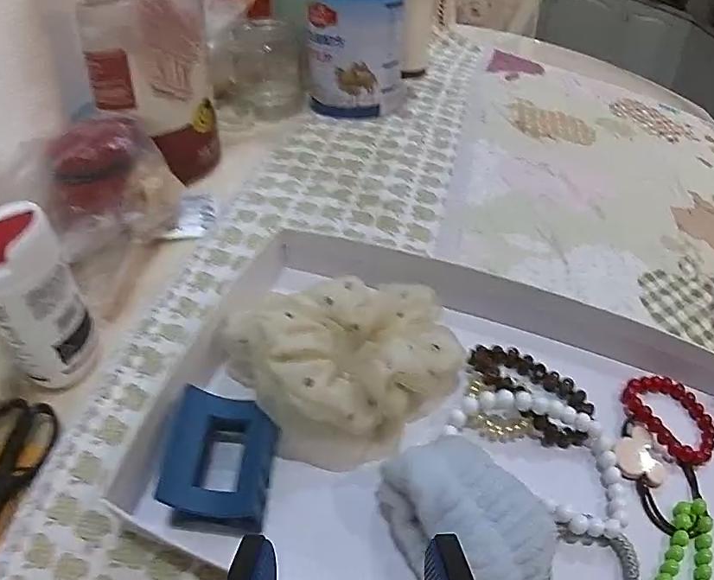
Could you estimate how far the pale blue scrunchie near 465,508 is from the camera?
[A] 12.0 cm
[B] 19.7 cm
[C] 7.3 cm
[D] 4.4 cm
[B]
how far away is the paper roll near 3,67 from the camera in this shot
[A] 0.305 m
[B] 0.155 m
[A]
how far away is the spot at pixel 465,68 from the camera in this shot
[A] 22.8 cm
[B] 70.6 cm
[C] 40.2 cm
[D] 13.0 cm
[B]
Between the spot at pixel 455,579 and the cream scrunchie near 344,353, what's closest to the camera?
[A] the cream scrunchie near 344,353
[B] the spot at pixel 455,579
[B]
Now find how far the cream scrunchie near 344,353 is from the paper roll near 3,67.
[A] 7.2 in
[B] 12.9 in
[B]
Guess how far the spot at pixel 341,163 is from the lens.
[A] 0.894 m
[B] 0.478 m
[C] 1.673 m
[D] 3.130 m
[B]
